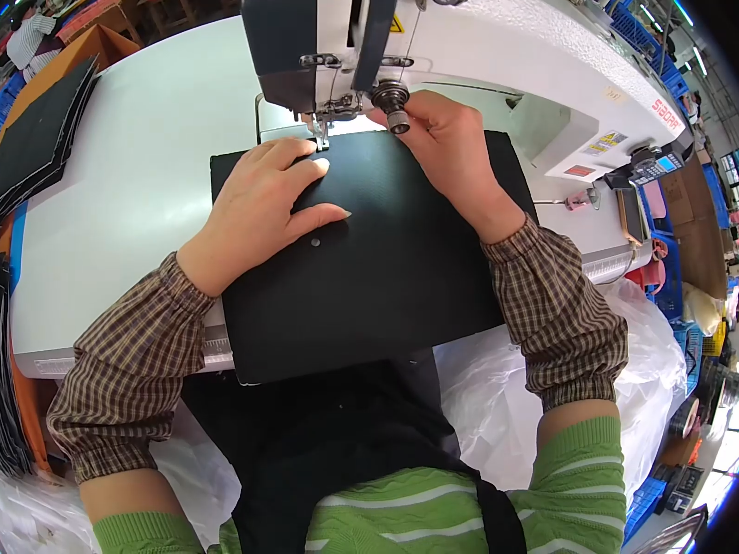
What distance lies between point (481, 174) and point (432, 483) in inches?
10.80

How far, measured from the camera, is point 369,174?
27.6cm

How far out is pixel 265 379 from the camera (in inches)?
9.15

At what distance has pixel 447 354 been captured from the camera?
0.61 meters

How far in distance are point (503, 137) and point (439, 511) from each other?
1.384ft

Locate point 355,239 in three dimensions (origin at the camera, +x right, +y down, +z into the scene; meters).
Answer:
(-0.013, -0.035, 0.265)

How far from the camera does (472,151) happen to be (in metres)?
0.19

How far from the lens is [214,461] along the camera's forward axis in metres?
0.56

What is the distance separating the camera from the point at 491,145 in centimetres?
31.0

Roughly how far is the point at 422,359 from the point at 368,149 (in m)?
0.33

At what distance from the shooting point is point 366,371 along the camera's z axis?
0.41 m

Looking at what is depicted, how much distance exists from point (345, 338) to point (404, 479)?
0.16m

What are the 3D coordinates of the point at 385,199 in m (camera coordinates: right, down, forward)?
(0.017, -0.079, 0.280)

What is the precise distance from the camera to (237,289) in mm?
230

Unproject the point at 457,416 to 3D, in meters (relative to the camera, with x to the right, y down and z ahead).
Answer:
(0.178, 0.271, 0.490)

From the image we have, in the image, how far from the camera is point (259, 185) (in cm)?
19.1

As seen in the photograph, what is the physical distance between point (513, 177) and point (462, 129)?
0.17 metres
